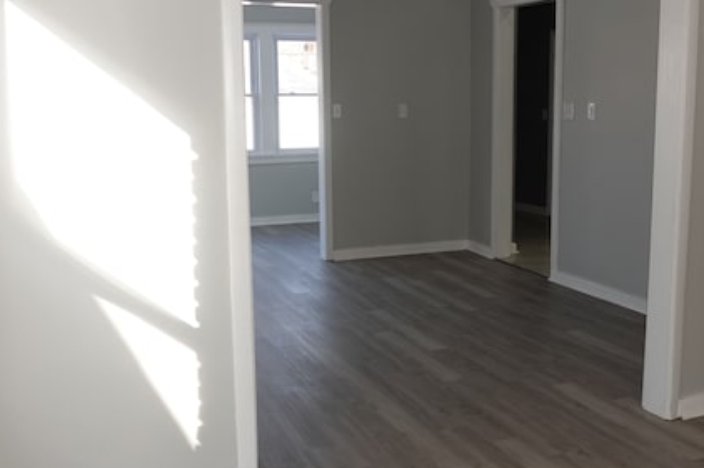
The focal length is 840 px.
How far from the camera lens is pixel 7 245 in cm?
257

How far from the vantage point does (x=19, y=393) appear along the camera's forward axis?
2643mm

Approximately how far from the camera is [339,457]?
10.6 ft

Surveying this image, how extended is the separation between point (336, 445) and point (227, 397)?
671 millimetres

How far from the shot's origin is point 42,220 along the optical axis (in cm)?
259

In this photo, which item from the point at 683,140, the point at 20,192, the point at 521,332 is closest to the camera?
the point at 20,192

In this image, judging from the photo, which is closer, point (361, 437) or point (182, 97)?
point (182, 97)

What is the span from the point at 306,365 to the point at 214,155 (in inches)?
71.5

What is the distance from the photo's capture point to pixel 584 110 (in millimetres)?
5660

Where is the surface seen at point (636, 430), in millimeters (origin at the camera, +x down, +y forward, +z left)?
(811, 3420, -1172)

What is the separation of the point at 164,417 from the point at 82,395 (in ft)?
0.88

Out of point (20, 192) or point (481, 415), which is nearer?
point (20, 192)

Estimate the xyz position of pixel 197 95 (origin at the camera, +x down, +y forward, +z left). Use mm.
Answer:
(-440, 2683, 488)

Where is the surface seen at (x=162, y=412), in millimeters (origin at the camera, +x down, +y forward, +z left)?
(583, 2784, 617)

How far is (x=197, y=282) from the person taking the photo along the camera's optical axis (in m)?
2.77

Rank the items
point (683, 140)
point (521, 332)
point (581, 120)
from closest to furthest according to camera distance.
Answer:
point (683, 140) → point (521, 332) → point (581, 120)

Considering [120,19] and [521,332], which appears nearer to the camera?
[120,19]

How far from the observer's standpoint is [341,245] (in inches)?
271

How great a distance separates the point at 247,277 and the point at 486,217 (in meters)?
4.43

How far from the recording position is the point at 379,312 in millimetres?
5243

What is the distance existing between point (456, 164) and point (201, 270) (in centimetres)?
461

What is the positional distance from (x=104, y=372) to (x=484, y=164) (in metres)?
4.73

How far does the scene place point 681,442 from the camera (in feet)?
10.9
